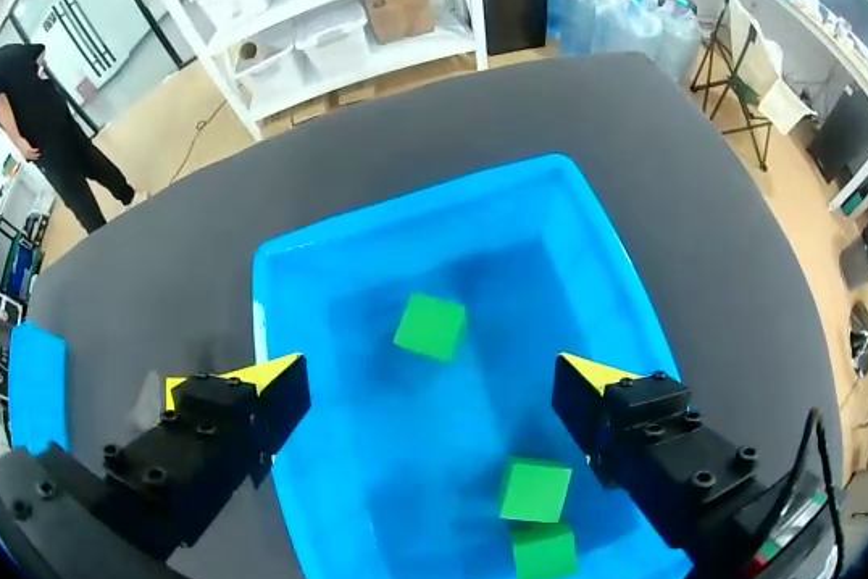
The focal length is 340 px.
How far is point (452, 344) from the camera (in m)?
0.161
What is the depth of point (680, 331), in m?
0.175
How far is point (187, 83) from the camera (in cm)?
195.5
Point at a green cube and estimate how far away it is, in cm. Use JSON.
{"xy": [429, 328], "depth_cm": 16.6}
